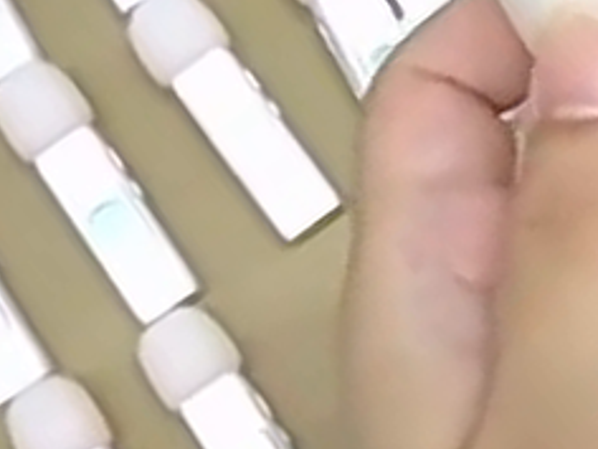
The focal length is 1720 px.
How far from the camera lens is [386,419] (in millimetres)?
208

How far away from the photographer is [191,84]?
393 millimetres

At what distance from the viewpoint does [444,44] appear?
24.0 centimetres

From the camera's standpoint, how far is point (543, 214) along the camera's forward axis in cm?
20.3

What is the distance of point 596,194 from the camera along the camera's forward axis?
0.20 metres

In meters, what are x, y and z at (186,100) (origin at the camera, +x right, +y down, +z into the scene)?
(-0.025, -0.028, 0.393)

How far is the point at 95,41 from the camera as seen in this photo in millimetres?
406

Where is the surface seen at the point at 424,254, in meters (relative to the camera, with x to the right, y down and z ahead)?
(0.016, 0.004, 0.220)

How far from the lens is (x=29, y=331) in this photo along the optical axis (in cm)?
38.8

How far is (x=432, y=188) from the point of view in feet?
0.74

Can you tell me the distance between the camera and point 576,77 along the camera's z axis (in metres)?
0.21

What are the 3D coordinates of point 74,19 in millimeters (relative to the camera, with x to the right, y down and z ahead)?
(-52, -48, 407)

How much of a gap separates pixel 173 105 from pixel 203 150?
13mm
